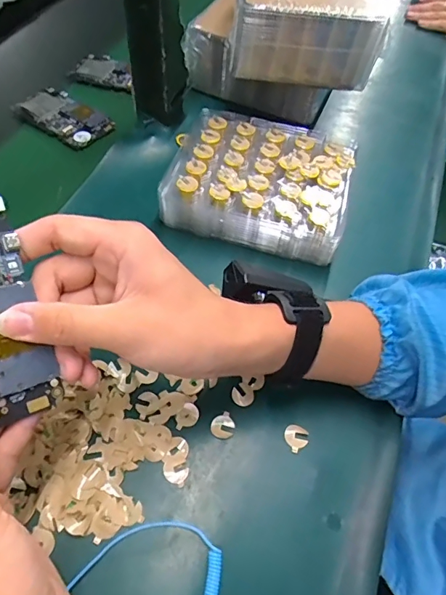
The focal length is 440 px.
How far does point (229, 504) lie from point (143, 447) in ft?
0.235

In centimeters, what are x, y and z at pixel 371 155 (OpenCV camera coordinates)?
(17.9, -17.1, 52.7)

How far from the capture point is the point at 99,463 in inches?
11.96

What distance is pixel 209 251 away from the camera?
43.9cm

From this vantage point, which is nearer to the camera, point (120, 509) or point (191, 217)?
point (120, 509)

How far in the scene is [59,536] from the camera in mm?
279

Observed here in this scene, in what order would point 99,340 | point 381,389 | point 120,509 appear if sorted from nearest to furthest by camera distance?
point 99,340 < point 120,509 < point 381,389

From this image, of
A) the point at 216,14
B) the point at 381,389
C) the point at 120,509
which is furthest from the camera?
the point at 216,14

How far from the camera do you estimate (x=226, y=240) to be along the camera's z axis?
430 mm

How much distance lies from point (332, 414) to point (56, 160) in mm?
399

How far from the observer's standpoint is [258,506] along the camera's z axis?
0.301 metres

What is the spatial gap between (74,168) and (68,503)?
13.17 inches

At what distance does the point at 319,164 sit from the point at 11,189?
34.9 centimetres

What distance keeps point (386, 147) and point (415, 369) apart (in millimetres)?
334

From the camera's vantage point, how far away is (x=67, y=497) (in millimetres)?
291

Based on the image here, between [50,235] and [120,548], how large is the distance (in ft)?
0.655

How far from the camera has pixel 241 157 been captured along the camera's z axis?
43.7 centimetres

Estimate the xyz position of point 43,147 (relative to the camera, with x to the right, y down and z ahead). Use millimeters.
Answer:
(-213, -178, 517)

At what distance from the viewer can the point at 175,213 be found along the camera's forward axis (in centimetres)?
42.3

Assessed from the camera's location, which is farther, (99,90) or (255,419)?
(99,90)

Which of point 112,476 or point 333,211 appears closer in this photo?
point 112,476

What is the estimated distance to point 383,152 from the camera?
53.2 cm

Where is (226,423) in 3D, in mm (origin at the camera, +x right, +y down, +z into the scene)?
(3, 95, 329)
